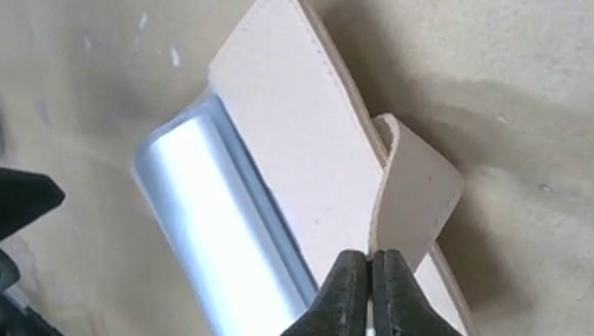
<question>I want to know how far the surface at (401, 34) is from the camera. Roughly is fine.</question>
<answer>About 0.18 metres from the camera.</answer>
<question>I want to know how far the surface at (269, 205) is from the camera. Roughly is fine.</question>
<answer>About 0.24 metres from the camera.</answer>
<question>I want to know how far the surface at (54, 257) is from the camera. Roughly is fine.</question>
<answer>About 0.47 metres from the camera.</answer>
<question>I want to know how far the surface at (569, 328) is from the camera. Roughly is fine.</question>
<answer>About 0.17 metres from the camera.</answer>
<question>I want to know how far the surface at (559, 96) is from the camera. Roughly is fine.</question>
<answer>About 0.15 metres from the camera.</answer>
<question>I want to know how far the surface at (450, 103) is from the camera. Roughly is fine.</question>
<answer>About 0.17 metres from the camera.</answer>
